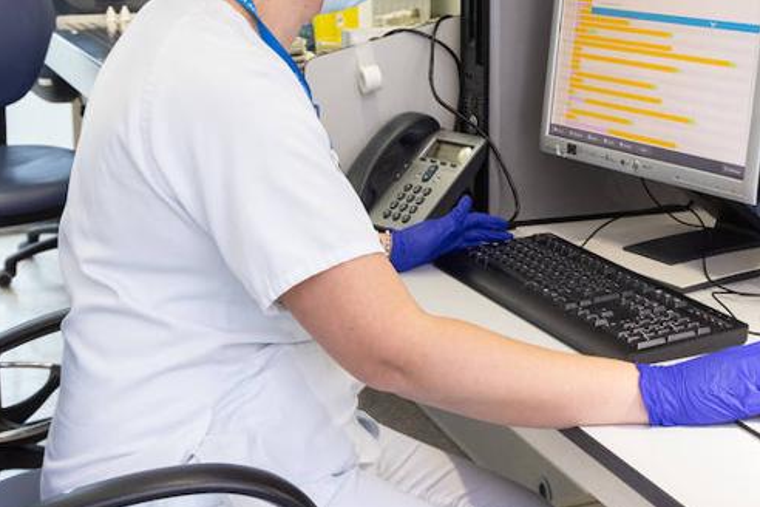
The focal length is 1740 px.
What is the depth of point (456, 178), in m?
2.244
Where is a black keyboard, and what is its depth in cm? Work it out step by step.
Location: (590, 300)
Edge pixels: (445, 255), (742, 342)
Span in pixels = sqrt((742 - 445)**2 + (342 - 255)**2) = 309 px
Real span ~ 33.8 cm
Distance = focal length * real span / span in pixels = 1740 * 33.8 / 309 = 190.3 cm
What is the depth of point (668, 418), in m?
1.628
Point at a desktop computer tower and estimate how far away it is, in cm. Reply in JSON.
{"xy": [519, 93], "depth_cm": 233.0}
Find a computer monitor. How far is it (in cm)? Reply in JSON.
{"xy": [668, 42], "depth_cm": 210.2}
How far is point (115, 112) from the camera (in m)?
1.663
